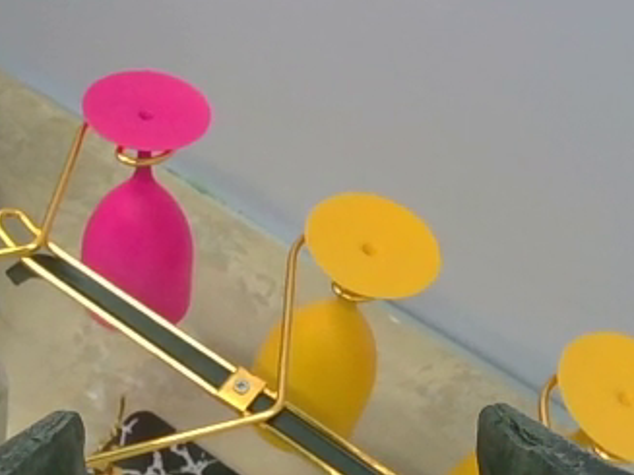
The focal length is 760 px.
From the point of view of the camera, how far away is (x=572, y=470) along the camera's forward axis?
10.4 centimetres

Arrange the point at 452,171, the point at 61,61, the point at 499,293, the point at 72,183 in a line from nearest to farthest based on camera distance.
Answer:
the point at 452,171 → the point at 499,293 → the point at 72,183 → the point at 61,61

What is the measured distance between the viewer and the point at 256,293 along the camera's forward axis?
0.73m

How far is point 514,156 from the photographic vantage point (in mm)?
607

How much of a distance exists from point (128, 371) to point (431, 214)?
29.8 centimetres

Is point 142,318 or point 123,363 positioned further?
point 123,363

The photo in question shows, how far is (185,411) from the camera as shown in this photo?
0.63 m

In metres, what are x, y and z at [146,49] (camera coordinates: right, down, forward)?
(-0.165, -0.178, 0.751)

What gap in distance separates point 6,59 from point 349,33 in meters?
0.46

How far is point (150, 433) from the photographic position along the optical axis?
0.60 meters

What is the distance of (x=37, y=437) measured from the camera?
0.12 meters

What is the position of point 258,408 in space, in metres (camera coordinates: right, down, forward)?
(-0.026, 0.077, 0.336)

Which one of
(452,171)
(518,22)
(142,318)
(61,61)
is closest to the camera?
(142,318)

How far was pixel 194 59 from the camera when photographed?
727 millimetres

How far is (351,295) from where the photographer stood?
402 millimetres

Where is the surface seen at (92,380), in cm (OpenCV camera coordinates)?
(-19.3, 12.3, 63.6)

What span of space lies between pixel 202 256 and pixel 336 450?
0.44 meters

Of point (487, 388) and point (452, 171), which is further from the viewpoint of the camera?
point (487, 388)

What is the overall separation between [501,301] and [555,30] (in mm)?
253

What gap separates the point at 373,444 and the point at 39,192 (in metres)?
0.41

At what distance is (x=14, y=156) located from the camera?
0.79 m

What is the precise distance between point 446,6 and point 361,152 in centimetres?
15.6

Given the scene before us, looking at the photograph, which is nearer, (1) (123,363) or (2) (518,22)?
(2) (518,22)
